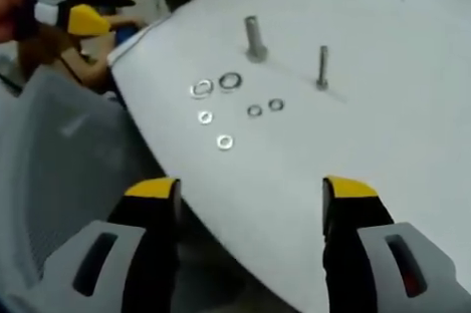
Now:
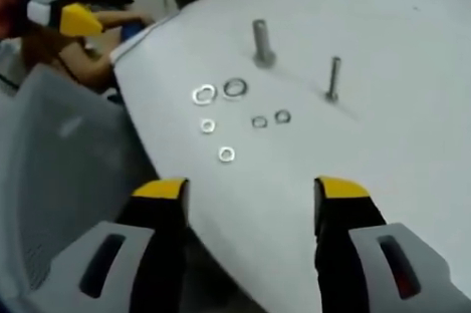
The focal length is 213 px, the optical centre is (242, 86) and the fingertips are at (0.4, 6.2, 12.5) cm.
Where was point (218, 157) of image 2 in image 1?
[217, 145]
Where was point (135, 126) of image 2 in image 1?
[135, 122]
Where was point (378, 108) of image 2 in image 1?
[367, 94]
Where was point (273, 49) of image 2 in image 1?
[265, 44]
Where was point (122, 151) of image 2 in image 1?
[122, 149]
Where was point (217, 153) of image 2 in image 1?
[216, 142]
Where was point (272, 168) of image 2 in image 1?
[269, 152]
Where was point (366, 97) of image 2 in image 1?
[355, 84]
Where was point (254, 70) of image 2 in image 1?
[247, 64]
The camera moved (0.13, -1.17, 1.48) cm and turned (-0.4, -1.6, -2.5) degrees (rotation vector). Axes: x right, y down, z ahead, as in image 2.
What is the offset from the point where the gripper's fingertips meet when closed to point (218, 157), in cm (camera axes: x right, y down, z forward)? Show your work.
In image 1: (217, 145)
Lens distortion: small
Corrected for the turn = (217, 145) rotated by (0.4, 1.6, 2.5) degrees = (221, 142)
Parallax in y = 142 - 157 = -15 px
Pixels from centre = 142 - 86 = 56 px
Depth = (focal length × move down - pixels from centre × move ahead) / parallax = (213 × (-1.17) - 56 × 1.48) / (-15) = (-249.21 - 82.88) / (-15) = -332.09 / (-15) = 22.1 cm
Right of the camera ≈ -2.6 cm
Down from the camera ≈ 7.7 cm
From the fingertips = (right, down, depth) - fingertips = (-2.6, 7.7, 22.1) - (0.4, 6.2, 12.5) = (-3.0, 1.5, 9.6) cm
Would the fingertips close on that exact spot? no
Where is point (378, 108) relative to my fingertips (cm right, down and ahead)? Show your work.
In image 1: (367, 94)
Lens distortion: too large to triangulate
Depth ≈ 21.8 cm
Right of the camera ≈ 16.3 cm
Down from the camera ≈ 2.7 cm
From the fingertips = (right, down, depth) - fingertips = (16.3, 2.7, 21.8) - (0.4, 6.2, 12.5) = (15.9, -3.5, 9.3) cm
Would the fingertips close on that exact spot? no
